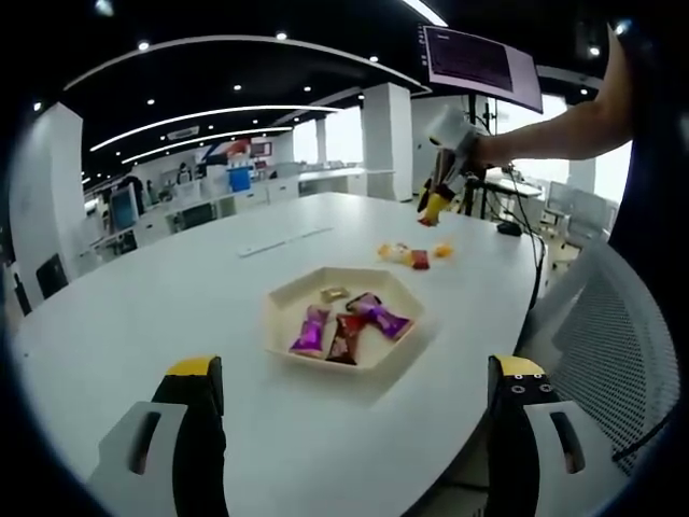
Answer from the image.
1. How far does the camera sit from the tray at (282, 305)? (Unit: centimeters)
32.8 cm
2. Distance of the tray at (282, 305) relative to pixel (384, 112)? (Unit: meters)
4.394 m
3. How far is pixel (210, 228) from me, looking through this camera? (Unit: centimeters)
83.5 cm
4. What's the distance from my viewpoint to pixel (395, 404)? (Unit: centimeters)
18.9 cm
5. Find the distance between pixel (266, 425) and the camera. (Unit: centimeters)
16.5 cm
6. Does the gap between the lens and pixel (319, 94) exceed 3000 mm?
yes
